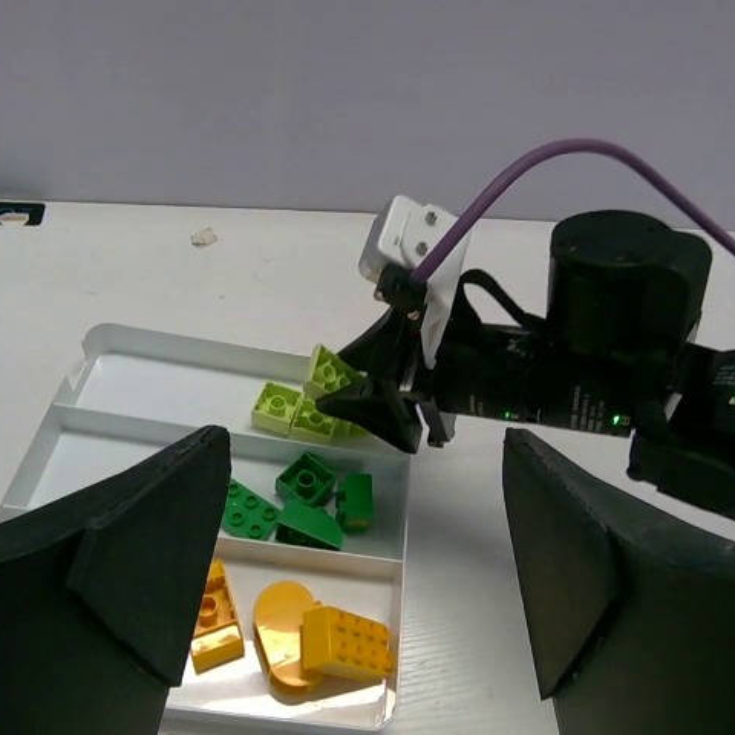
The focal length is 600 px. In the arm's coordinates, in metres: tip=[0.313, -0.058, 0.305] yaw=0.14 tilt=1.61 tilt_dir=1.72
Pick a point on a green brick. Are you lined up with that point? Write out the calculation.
Green brick: at (248, 513)
Where the gripper would land if it went straight down: (282, 710)
Offset right in the image ~ -0.040 m
Offset up in the image ~ 0.121 m
Image right, in the arm's axes = (cos(yaw), sin(yaw)) = (cos(0.14), sin(0.14)) = (0.990, 0.140)
Image up, in the arm's axes = (-sin(yaw), cos(yaw)) = (-0.140, 0.990)
Move = offset right * image right + offset up * image up = -0.040 * (0.990, 0.140) + 0.121 * (-0.140, 0.990) = (-0.057, 0.114) m
New position = tip + move = (0.313, -0.058) + (-0.057, 0.114) = (0.256, 0.056) m
Distance to move = sqrt((-0.057)**2 + 0.114**2) = 0.127 m
Lined up (within 0.02 m)? 0.127 >= 0.02, so no
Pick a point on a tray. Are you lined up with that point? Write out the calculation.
Tray: at (143, 389)
Where the gripper would land if it went straight down: (282, 710)
Offset right in the image ~ -0.140 m
Offset up in the image ~ 0.223 m
Image right, in the arm's axes = (cos(yaw), sin(yaw)) = (cos(0.14), sin(0.14)) = (0.990, 0.140)
Image up, in the arm's axes = (-sin(yaw), cos(yaw)) = (-0.140, 0.990)
Move = offset right * image right + offset up * image up = -0.140 * (0.990, 0.140) + 0.223 * (-0.140, 0.990) = (-0.170, 0.201) m
New position = tip + move = (0.313, -0.058) + (-0.170, 0.201) = (0.143, 0.143) m
Distance to move = sqrt((-0.170)**2 + 0.201**2) = 0.263 m
Lined up (within 0.02 m)? 0.263 >= 0.02, so no
